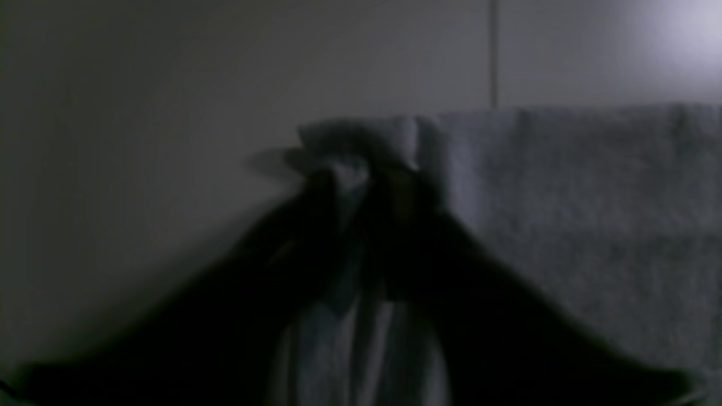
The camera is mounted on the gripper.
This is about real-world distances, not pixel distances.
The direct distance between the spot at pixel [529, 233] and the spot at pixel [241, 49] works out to 5.1 in.
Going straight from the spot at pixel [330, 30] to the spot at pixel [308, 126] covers 1.5 in.
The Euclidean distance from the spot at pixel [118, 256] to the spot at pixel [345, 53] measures 4.5 in.
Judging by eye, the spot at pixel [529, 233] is 4.5 in from the camera.
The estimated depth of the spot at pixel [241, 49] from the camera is 4.5 in.
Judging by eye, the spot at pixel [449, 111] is 4.7 in from the camera.
